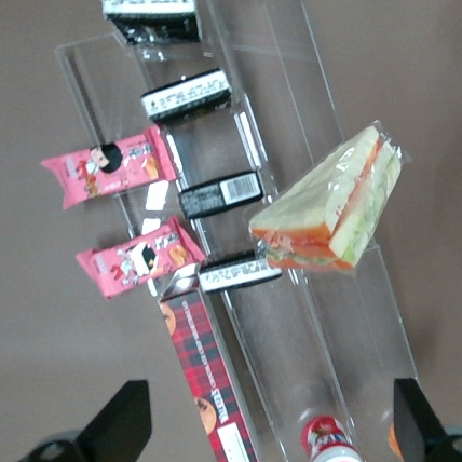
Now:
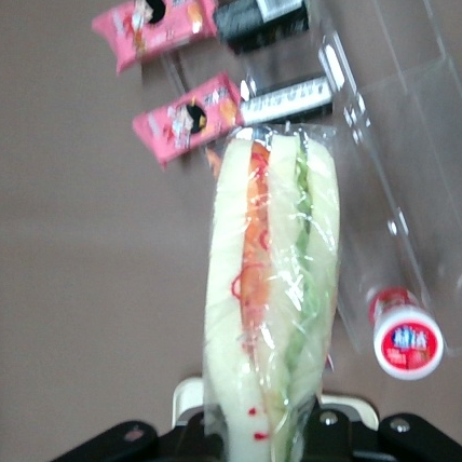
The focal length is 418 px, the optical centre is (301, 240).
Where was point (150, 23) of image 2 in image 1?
[105, 171]
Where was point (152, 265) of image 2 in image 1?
[82, 383]
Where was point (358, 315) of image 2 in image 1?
[285, 423]
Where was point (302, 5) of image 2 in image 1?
[261, 193]
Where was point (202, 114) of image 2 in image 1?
[151, 257]
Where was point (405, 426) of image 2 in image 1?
on the gripper
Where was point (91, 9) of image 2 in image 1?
[34, 133]
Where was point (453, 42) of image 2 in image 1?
hidden
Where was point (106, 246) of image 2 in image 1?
[30, 365]
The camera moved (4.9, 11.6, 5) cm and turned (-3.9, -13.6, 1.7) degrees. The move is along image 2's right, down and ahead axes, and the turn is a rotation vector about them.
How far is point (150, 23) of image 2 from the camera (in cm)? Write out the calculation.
In image 1: (105, 171)
Lens distortion: small
Without the rotation = (105, 171) rotated by (3.9, 13.6, -1.7) degrees = (212, 152)
Shift in y = 152 - 23 = 129 px
Pixels from centre = 152 - 240 = -88 px
Depth = (focal length × move down - pixels from centre × move ahead) / shift = (418 × 11.6 - (-88) × 5) / 129 = (4848.8 - (-440)) / 129 = 5288.8 / 129 = 41.0 cm
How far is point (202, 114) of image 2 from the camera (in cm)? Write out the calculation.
In image 1: (151, 257)
Lens distortion: small
Without the rotation = (151, 257) rotated by (3.9, 13.6, -1.7) degrees = (256, 231)
Shift in y = 231 - 114 = 117 px
Pixels from centre = 231 - 240 = -9 px
Depth = (focal length × move down - pixels from centre × move ahead) / shift = (418 × 11.6 - (-9) × 5) / 117 = (4848.8 - (-45)) / 117 = 4893.8 / 117 = 41.8 cm
